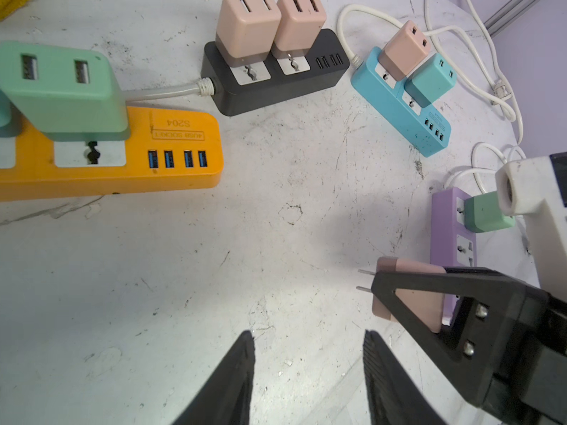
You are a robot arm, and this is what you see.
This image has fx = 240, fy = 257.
Should someone behind the camera, looking the same way, grab the socket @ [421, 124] with their left or right hand to avoid reaching across their body?
Answer:
Right.
Sharing only one half of the picture, right or left, which half would mostly leave out the socket?
Answer:
Left.
